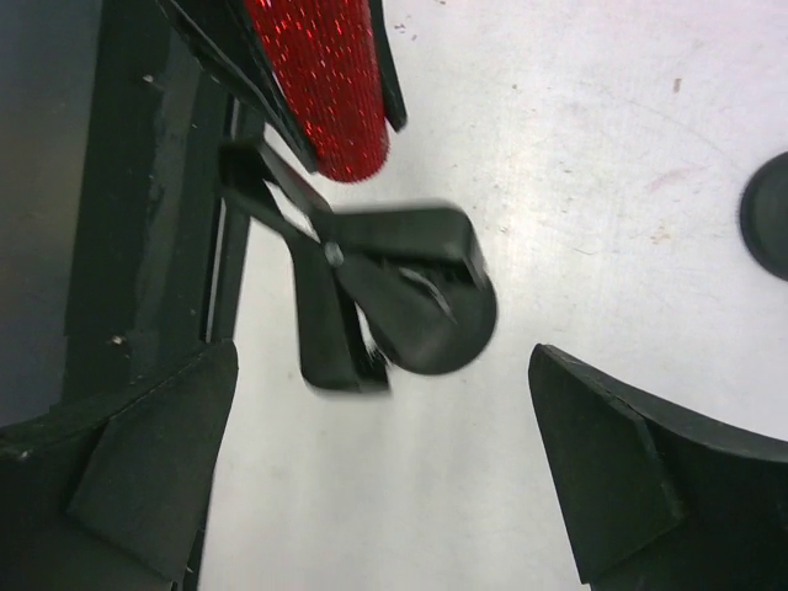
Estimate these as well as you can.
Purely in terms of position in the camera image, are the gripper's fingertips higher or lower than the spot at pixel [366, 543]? Higher
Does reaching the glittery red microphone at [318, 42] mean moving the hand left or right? Left
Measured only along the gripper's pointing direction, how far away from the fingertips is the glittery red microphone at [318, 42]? 7.9 centimeters
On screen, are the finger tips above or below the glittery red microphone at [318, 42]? Below
